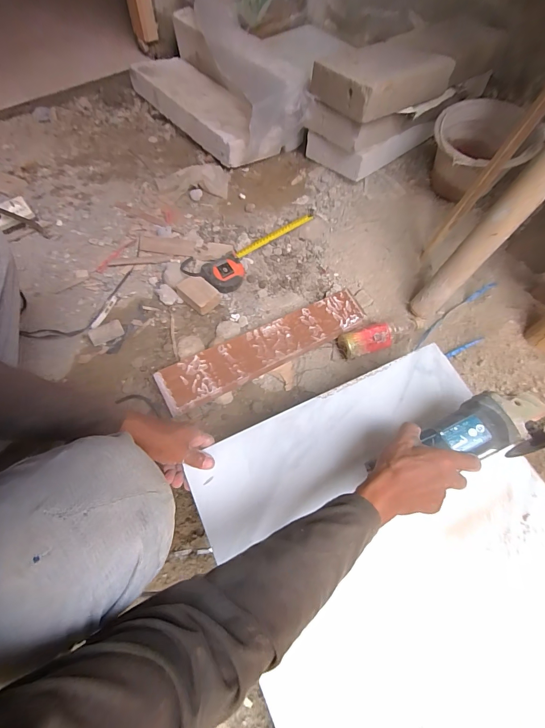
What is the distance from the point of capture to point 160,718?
0.210 metres

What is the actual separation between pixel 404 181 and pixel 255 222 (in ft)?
1.604

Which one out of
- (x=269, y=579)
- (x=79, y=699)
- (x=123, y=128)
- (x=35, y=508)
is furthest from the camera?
(x=123, y=128)

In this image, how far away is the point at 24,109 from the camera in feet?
3.637

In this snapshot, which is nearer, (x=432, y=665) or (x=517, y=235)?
(x=432, y=665)

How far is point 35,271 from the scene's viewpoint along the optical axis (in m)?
0.776

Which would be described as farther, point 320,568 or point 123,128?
point 123,128

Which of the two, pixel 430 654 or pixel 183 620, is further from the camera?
pixel 430 654

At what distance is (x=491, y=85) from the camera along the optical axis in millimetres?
1086

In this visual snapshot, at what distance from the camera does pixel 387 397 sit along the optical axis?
595 millimetres

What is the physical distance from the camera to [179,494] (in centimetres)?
58.9

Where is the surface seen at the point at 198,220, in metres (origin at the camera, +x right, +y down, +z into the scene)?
(-0.206, -0.399, 0.901)

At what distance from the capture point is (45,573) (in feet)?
0.710

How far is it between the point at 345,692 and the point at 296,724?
2.82 inches

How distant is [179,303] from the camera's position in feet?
2.512

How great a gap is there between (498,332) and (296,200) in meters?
0.620

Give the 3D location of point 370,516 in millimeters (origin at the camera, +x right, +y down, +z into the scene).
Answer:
(103, 161, 363)

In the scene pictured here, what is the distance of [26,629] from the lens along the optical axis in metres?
0.226

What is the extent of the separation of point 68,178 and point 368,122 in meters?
0.877

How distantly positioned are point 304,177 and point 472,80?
0.605 meters

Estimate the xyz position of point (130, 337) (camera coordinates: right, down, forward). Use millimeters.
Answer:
(-315, -60, 715)

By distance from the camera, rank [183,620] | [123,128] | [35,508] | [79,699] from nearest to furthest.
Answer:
[79,699] → [35,508] → [183,620] → [123,128]

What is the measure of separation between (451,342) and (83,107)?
1449 mm
